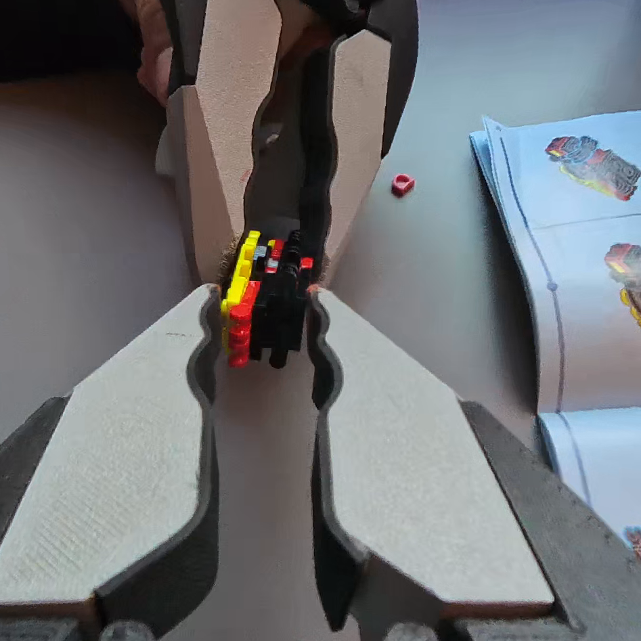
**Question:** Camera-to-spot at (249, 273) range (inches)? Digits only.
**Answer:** 5.8

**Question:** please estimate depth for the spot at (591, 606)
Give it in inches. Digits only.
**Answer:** 2.6

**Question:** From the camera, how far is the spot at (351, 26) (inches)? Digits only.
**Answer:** 7.7

